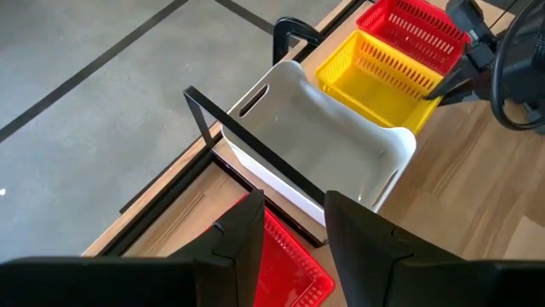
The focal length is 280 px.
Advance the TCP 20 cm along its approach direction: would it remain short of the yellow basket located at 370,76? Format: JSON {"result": true}
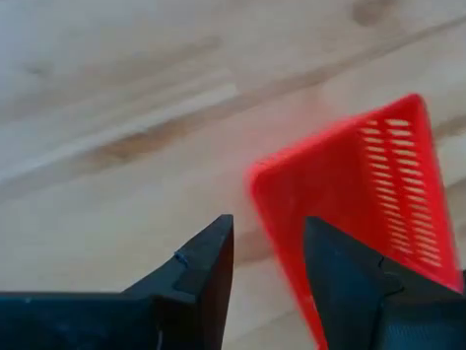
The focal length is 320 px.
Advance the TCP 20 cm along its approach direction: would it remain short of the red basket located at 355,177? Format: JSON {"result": false}
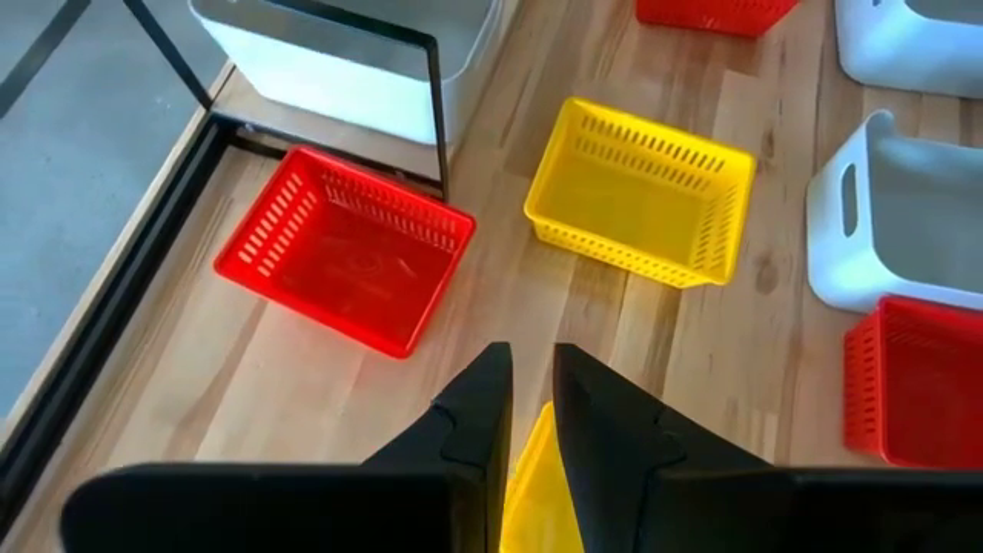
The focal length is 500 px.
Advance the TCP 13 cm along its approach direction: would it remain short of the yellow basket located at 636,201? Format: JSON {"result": true}
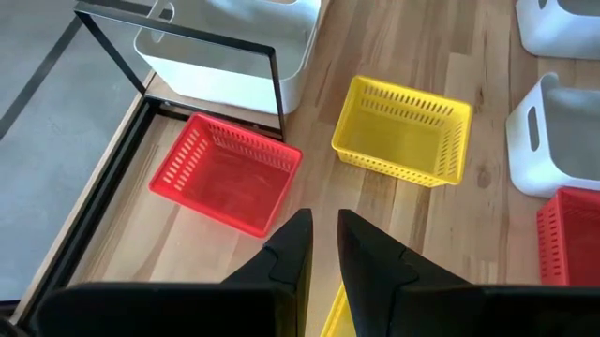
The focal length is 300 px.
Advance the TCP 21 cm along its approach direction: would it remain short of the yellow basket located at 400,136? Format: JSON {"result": true}
